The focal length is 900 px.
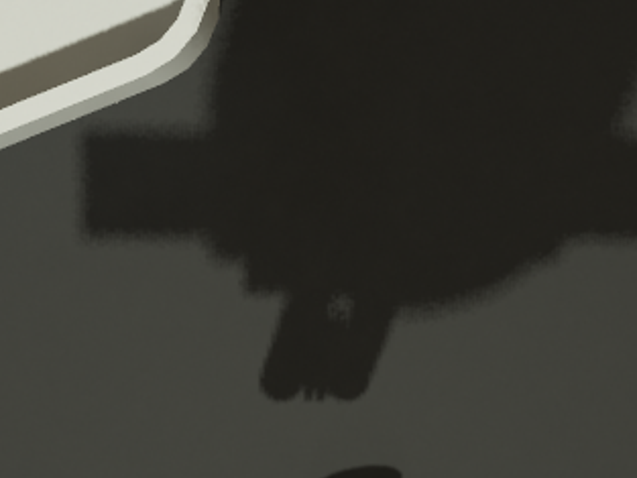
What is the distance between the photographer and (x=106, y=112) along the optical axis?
0.617 ft

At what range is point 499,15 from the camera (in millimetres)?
190

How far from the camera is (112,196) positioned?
19.0cm

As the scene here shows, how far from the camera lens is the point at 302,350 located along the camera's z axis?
0.20 m

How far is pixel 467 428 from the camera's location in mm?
201

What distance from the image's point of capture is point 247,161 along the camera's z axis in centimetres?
19.1

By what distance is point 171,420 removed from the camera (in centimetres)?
19.7

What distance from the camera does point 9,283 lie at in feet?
0.63

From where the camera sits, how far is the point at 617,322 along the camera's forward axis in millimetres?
200
